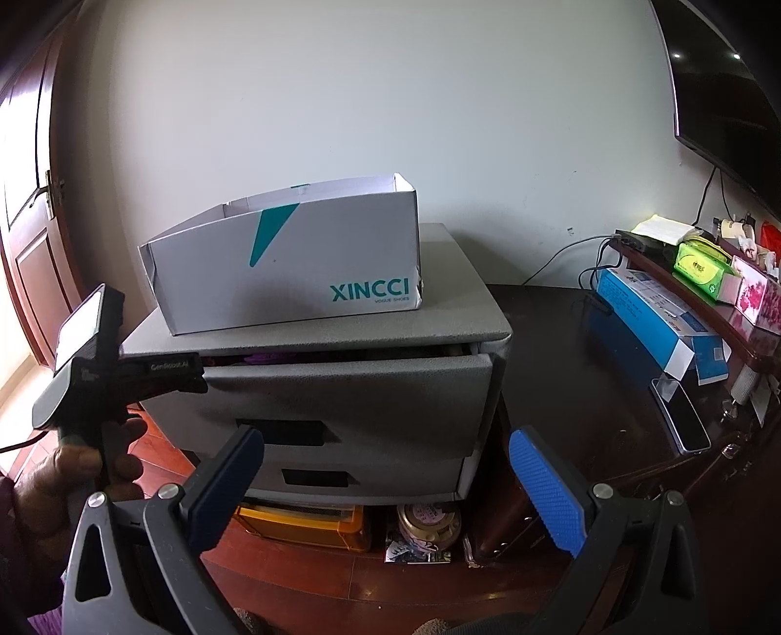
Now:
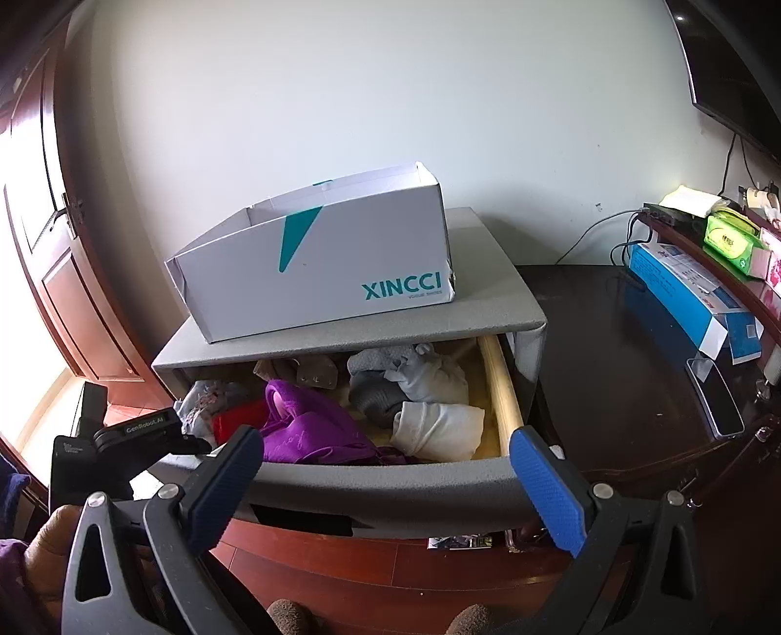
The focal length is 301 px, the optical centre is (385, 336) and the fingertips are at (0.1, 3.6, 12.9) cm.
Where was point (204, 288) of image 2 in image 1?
[172, 278]
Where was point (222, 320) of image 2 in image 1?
[187, 312]
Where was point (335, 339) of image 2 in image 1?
[299, 338]
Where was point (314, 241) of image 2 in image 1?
[286, 237]
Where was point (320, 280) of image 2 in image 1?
[289, 278]
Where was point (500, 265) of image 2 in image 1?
[468, 278]
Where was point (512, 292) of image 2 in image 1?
[479, 303]
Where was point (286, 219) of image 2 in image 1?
[262, 212]
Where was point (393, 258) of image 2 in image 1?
[362, 261]
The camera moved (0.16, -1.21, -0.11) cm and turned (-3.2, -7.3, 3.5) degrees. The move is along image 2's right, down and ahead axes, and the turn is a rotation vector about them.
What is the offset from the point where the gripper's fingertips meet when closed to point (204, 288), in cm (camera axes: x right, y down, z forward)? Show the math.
Same point in image 1: (172, 278)
Lens distortion: too large to triangulate
Depth ≈ 27.3 cm
Right of the camera ≈ -19.2 cm
Down from the camera ≈ -5.1 cm
From the fingertips = (right, down, depth) - fingertips = (-19.2, -5.1, 27.3) - (0.1, 3.6, 12.9) = (-19.3, -8.7, 14.4) cm
If I closed now, would that point be between the fingertips? no
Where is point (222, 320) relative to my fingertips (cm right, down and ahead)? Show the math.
Same point in image 1: (187, 312)
Lens distortion: too large to triangulate
Depth ≈ 29.7 cm
Right of the camera ≈ -18.1 cm
Down from the camera ≈ -1.8 cm
From the fingertips = (right, down, depth) - fingertips = (-18.1, -1.8, 29.7) - (0.1, 3.6, 12.9) = (-18.2, -5.4, 16.8) cm
If I closed now, would that point be between the fingertips? no
